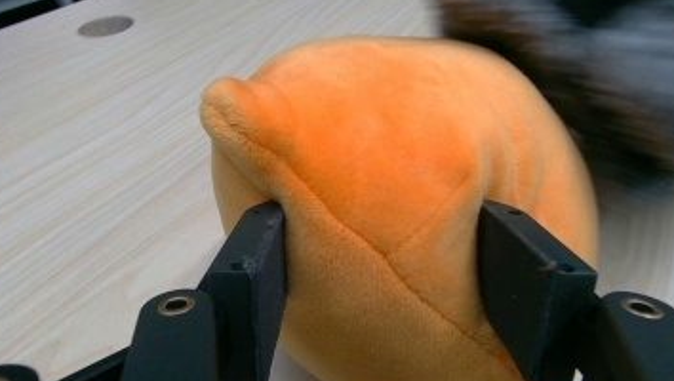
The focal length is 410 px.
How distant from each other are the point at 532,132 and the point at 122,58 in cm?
34.9

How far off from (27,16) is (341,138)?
6.902ft

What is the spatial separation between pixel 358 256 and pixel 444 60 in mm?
54

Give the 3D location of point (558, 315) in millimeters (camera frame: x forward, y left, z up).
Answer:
(65, -36, -20)

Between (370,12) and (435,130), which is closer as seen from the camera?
(435,130)

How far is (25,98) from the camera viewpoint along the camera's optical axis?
30.7 centimetres

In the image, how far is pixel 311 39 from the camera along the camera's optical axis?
363 millimetres

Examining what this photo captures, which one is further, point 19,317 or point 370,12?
point 370,12

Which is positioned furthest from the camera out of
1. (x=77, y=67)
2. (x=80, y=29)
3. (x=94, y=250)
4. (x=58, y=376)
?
(x=80, y=29)

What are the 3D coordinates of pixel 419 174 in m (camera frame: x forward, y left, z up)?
(0.086, -0.017, 0.003)

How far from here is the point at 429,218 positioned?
0.085 m

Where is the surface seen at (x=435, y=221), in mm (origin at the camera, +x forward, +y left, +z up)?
(85, -20, -7)

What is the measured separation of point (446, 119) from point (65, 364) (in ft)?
0.559

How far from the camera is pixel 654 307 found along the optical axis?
0.194 ft

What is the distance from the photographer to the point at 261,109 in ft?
0.269

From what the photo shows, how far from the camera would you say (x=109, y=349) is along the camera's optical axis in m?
0.165

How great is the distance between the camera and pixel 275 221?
83 millimetres

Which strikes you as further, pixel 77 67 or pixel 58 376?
pixel 77 67

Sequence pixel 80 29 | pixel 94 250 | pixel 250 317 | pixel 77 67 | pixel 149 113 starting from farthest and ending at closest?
pixel 80 29
pixel 77 67
pixel 149 113
pixel 94 250
pixel 250 317

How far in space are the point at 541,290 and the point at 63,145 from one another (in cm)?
28.9

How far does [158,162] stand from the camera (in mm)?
248

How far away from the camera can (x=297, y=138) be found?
8.5cm
